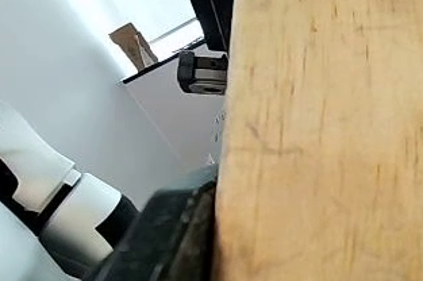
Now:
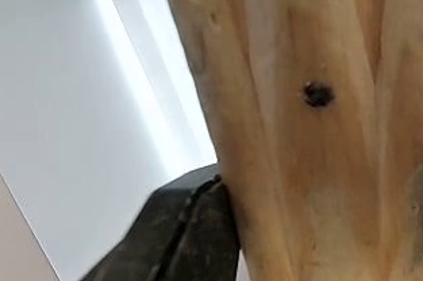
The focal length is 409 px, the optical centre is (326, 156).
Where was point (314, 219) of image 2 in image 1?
moved
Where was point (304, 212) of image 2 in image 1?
moved
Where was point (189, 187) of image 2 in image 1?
on the gripper
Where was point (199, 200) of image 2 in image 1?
on the gripper
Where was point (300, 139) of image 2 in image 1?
moved
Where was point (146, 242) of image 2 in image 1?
on the gripper
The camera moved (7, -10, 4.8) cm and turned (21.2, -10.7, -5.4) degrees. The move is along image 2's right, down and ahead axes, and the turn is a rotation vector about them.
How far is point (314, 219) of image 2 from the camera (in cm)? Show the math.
In image 1: it moved, so can't triangulate
Estimated depth ≈ 7.9 cm
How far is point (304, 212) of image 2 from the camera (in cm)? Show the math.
In image 1: it moved, so can't triangulate
Estimated depth ≈ 7.9 cm
